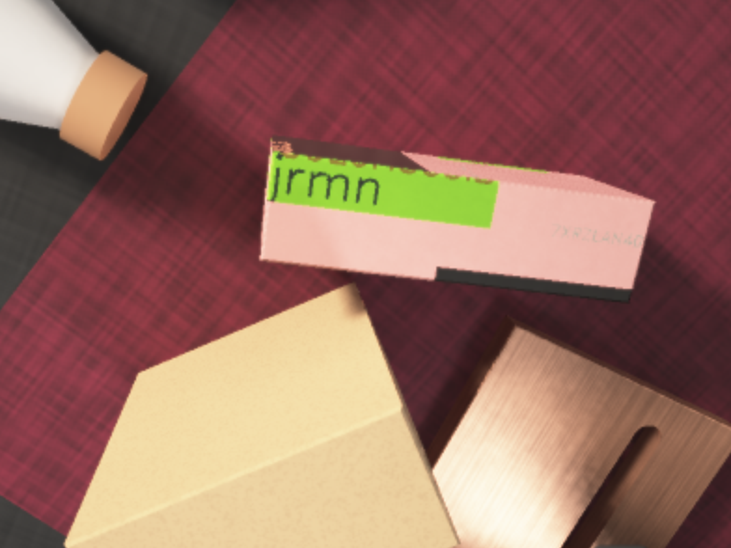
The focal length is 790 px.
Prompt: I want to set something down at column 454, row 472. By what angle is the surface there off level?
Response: 0 deg.

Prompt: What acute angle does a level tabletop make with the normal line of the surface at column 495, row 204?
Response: 90 deg.

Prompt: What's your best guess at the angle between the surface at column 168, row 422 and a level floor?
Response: 90 deg.

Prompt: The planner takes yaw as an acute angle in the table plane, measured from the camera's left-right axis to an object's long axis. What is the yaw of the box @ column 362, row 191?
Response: 9 deg.

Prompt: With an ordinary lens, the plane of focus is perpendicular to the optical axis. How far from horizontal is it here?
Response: 16 deg.

